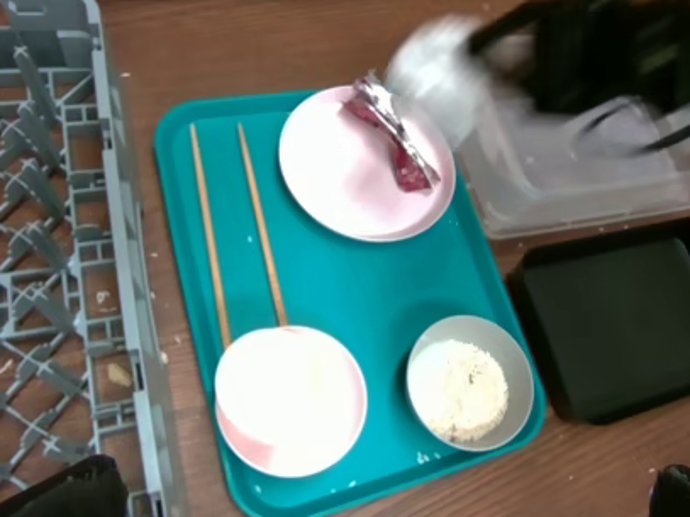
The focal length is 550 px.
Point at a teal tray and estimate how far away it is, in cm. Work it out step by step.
Pixel: (367, 290)
Opposite edges: (192, 330), (481, 234)
Apparent size = √((481 − 192)² + (330 − 234)²) = 305 px
Physical size ≈ 30.6 cm
Distance = focal length × physical size / apparent size = 550 × 30.6 / 305 = 55.2 cm
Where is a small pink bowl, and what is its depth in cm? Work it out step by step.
Pixel: (304, 458)
Opposite edges: (291, 326), (291, 477)
Apparent size = 477 − 326 = 151 px
Physical size ≈ 11.7 cm
Distance = focal length × physical size / apparent size = 550 × 11.7 / 151 = 42.6 cm
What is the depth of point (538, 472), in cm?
52.5
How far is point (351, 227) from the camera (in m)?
0.551
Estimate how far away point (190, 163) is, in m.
0.538
